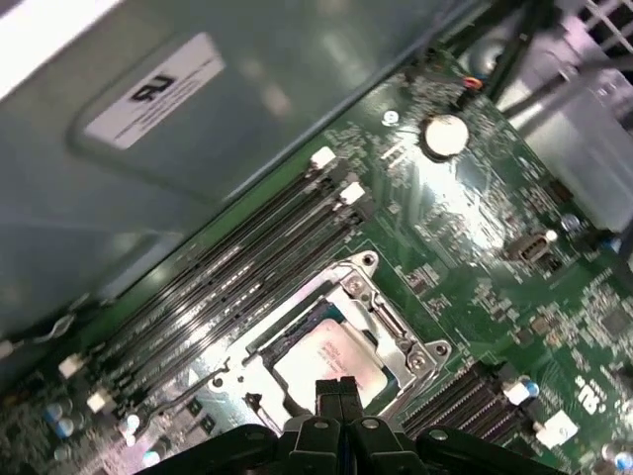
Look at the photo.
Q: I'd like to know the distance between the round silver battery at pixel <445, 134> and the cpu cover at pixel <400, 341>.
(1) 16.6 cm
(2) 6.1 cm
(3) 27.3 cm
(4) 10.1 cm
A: (4)
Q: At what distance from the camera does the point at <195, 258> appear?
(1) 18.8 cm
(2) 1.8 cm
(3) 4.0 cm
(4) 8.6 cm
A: (1)
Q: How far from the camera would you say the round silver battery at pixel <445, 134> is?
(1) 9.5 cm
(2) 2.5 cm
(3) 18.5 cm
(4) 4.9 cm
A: (3)
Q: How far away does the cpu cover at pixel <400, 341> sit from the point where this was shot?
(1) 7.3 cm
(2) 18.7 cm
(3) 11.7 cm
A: (2)
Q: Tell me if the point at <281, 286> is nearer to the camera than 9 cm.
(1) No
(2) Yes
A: (1)
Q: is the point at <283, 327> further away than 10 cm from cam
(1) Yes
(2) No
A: (1)
